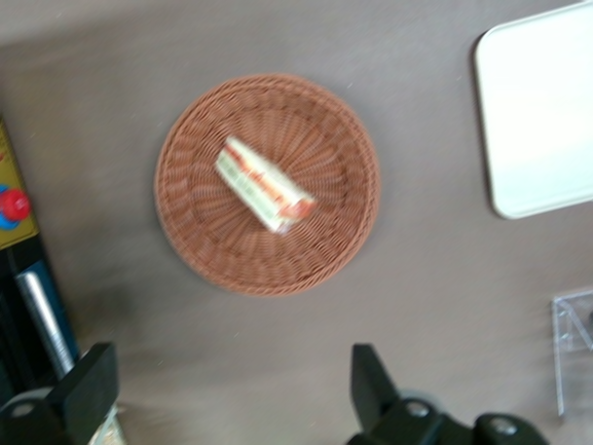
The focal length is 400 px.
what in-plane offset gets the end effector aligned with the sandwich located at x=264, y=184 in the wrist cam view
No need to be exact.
The gripper is lined up with the sandwich located at x=264, y=184 once it moves 0 inches to the right and 2 inches up.
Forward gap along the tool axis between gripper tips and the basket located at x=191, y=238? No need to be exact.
Projected onto the approach axis, the distance from the fingertips to the basket located at x=191, y=238 comes to 16 inches.
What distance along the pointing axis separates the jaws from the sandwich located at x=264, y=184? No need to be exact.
Only counting the approach direction, the sandwich located at x=264, y=184 is forward of the fingertip plane by 13 inches.
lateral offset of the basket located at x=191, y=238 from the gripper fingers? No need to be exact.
The sideways correction needed to align the end effector with the basket located at x=191, y=238 is 4 inches to the left.
